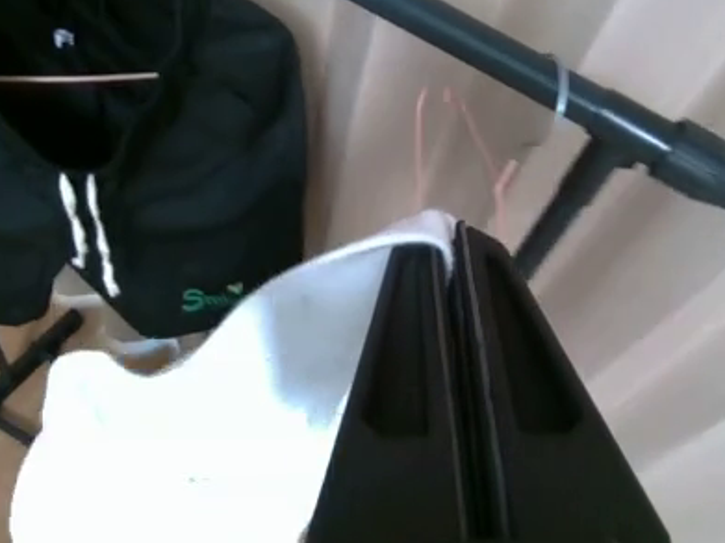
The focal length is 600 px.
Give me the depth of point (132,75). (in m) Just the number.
0.565

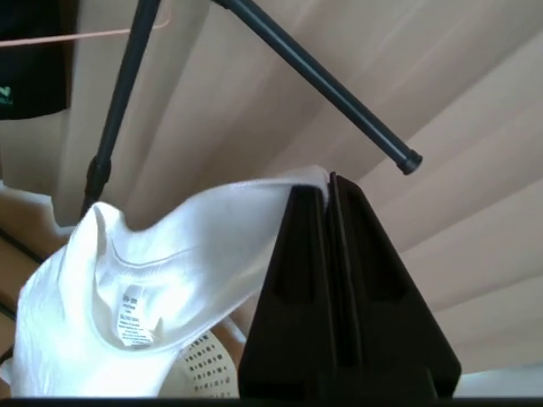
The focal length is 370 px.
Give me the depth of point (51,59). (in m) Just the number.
0.723

